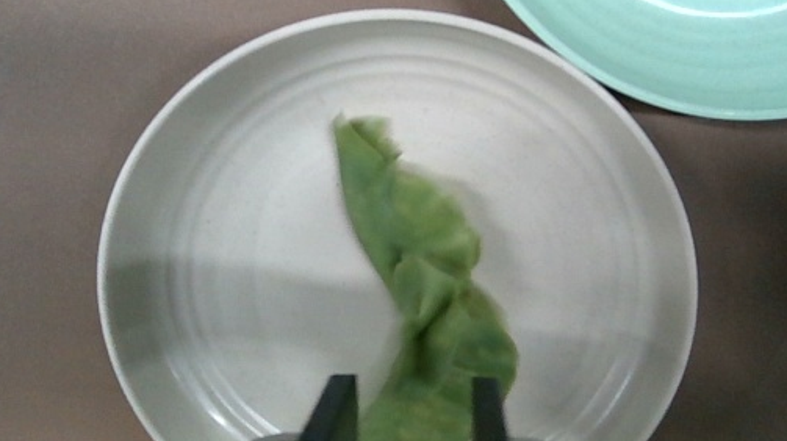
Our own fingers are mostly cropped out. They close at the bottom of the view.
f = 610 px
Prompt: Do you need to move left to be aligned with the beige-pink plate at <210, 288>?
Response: yes

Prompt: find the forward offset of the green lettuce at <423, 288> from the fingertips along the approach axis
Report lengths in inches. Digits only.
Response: 1.9

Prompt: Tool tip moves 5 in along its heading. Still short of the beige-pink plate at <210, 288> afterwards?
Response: no

